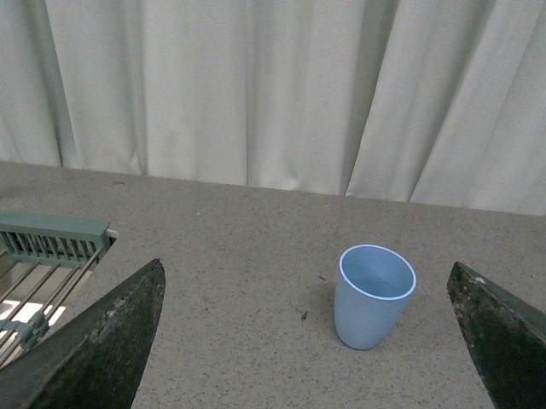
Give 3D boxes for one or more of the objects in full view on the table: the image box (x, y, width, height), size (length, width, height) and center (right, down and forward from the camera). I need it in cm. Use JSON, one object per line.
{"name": "light blue cup", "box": [334, 245, 82, 104], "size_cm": [7.8, 7.6, 10.4], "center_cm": [10.5, 11.3, 37.7]}

